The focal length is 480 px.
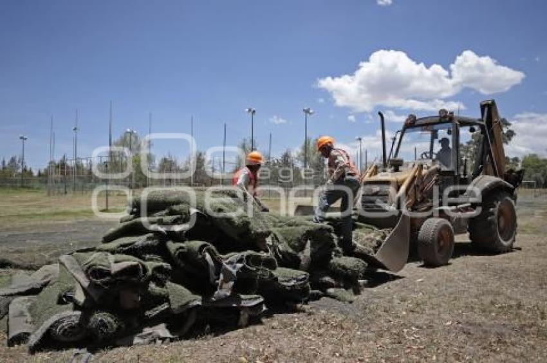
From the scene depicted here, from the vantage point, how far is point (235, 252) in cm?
557

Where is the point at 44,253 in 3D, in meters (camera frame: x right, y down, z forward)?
(-4.04, 1.27, 8.51)

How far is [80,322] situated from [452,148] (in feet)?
25.8

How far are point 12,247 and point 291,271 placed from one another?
783cm

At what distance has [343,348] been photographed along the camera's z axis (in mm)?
4652

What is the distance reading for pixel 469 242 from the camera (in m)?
12.1

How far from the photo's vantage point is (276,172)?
3152 cm

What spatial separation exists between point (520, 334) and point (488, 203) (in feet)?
18.5

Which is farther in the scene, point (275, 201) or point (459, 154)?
point (275, 201)

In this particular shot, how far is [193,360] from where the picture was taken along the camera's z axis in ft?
14.0

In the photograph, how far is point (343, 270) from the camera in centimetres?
680

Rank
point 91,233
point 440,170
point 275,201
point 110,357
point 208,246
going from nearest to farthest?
point 110,357
point 208,246
point 440,170
point 91,233
point 275,201

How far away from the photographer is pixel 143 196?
6121mm

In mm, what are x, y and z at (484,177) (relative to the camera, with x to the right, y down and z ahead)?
(4556, -76, 10391)

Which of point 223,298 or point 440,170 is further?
point 440,170

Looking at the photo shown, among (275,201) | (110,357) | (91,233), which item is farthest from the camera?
(275,201)

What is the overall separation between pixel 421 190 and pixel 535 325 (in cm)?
411

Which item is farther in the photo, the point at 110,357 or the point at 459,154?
the point at 459,154

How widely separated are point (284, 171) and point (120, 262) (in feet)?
89.0

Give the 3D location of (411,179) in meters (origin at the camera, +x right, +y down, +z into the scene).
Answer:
(2.57, -0.03, 8.96)

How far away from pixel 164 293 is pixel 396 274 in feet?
14.7

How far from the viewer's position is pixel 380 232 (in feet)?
27.7

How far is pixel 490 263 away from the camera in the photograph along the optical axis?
29.5ft
